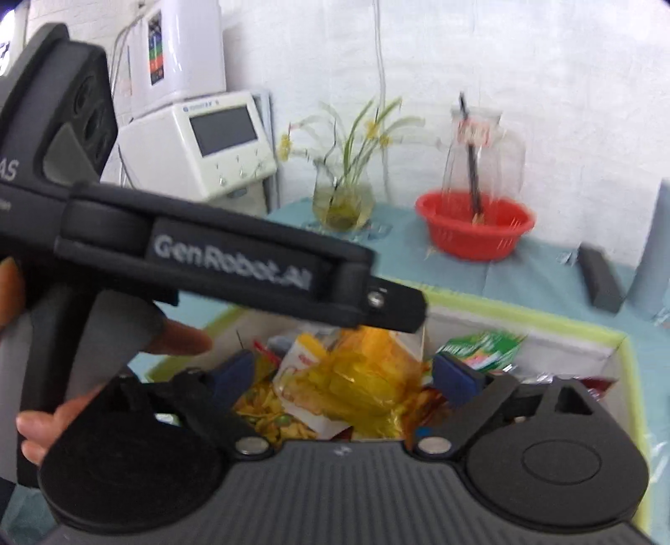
Camera distance of point (444,330)?
(1) 9.3 inches
(2) 18.3 inches

1

Quick one: depth of point (338,204)?
(1) 8.7 inches
(2) 20.8 inches
(3) 13.5 inches

2

camera to point (610,291) distance pls
(1) 8.4 inches
(2) 16.7 inches
(3) 11.8 inches

3

Who's farther from the camera here, point (364,15) or point (193,360)?
(1) point (364,15)
(2) point (193,360)

1

